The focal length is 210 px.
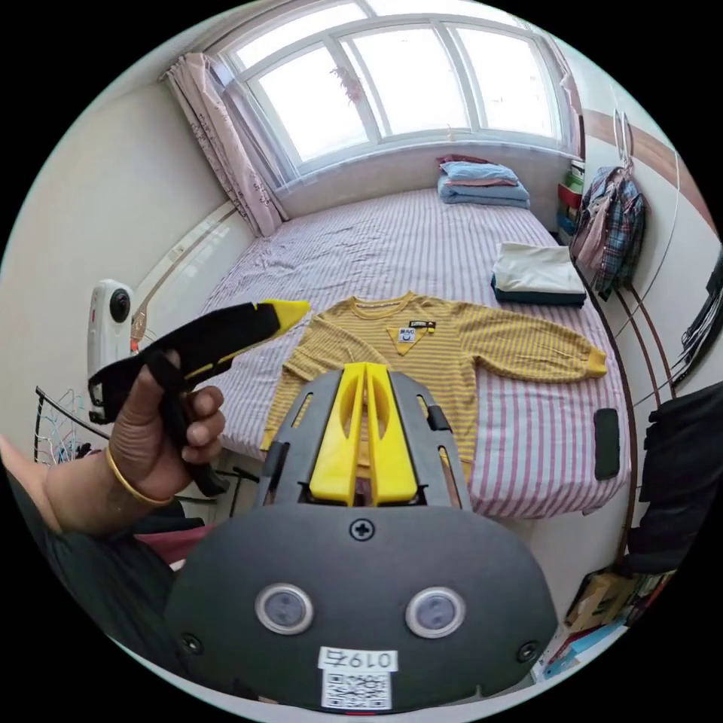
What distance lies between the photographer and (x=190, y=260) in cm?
149.7

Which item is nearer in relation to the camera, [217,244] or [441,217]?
[441,217]

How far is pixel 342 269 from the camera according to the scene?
126.4 centimetres

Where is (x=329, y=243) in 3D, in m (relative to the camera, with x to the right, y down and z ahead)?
(-0.294, -1.003, 1.514)

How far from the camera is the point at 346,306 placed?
3.426 ft

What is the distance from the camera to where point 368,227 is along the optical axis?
1467 millimetres

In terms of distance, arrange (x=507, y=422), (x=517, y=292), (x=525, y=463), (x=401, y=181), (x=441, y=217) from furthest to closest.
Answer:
(x=401, y=181) > (x=441, y=217) > (x=517, y=292) > (x=507, y=422) > (x=525, y=463)

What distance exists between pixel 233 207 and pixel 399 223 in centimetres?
210.3

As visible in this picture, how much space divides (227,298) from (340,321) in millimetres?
1368

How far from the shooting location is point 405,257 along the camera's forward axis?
1131 mm

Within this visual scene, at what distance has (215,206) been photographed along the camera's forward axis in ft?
5.307

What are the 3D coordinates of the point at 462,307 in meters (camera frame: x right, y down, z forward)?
(0.415, -0.261, 0.831)

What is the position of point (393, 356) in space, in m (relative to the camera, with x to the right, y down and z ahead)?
(0.110, -0.046, 0.834)

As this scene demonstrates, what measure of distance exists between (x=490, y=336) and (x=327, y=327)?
2.425ft

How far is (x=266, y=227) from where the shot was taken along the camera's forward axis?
2.084 m

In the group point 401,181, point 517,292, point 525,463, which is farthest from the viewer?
point 401,181

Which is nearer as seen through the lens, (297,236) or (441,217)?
(441,217)

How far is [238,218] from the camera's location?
190.7cm

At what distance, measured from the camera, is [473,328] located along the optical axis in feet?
2.534

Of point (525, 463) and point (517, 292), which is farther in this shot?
point (517, 292)

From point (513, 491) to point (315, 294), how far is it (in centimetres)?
134.7

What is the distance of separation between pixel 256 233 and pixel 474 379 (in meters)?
2.884

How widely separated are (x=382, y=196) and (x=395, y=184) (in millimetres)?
197
